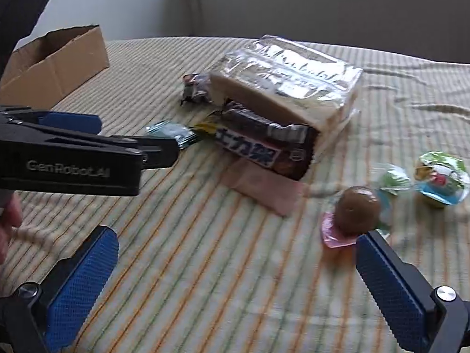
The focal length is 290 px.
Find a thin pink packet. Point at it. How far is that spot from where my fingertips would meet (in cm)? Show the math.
Where the fingertips would meet: at (236, 228), depth ≈ 12.9 cm
Thin pink packet: at (275, 191), depth ≈ 16.6 cm
Ahead = object depth - fingertip depth = 16.6 - 12.9 = 3.7 cm
Right of the fingertips ≈ 2.3 cm
Down from the fingertips ≈ -1.1 cm
Distance = √(ahead² + right² + down²) = √(3.7² + 2.3² + (-1.1)²) = 4.5 cm
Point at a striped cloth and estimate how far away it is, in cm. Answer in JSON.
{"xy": [226, 339], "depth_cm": 10.7}
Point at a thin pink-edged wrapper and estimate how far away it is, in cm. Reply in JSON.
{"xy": [332, 236], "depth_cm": 14.3}
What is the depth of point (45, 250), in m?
0.15
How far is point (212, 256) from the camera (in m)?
0.14
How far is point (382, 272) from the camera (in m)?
0.08
